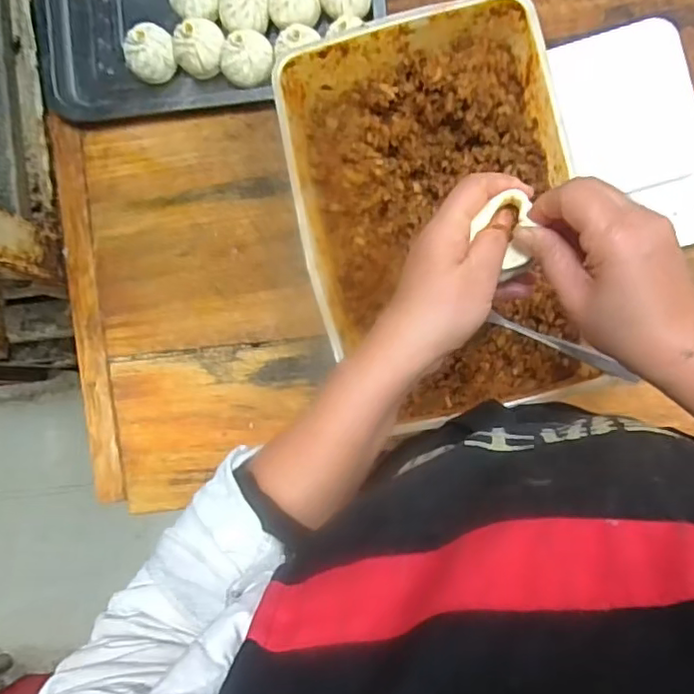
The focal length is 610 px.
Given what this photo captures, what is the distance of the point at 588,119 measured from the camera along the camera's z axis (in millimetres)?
555

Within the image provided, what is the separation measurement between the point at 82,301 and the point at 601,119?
0.54 meters

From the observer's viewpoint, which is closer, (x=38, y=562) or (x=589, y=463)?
(x=589, y=463)

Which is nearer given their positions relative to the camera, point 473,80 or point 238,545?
point 238,545

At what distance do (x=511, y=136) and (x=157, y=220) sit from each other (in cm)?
35.8

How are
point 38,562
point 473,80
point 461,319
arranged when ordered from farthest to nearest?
point 38,562 → point 473,80 → point 461,319

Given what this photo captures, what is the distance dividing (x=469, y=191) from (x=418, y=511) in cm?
19.8

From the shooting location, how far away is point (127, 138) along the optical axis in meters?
0.67

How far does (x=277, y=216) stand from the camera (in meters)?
0.64

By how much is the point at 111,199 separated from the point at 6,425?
1210mm

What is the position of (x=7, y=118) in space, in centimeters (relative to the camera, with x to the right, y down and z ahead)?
(-32.1, -21.5, 66.0)

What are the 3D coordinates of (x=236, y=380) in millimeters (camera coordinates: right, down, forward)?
(-105, 38, 629)

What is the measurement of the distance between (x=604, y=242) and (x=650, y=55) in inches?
13.47

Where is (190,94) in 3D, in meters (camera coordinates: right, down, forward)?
(-0.149, -0.247, 0.664)

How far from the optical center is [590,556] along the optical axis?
18.3cm

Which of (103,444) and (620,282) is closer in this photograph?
(620,282)

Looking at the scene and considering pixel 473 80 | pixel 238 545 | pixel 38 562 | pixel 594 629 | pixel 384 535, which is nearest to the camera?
pixel 594 629

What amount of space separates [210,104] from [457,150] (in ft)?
0.85

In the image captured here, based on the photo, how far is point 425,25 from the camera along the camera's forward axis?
0.53m

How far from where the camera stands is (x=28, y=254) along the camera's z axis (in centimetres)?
62.7

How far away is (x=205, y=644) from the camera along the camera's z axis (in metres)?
0.20

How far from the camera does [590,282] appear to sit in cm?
31.7

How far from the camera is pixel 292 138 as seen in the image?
1.752 ft
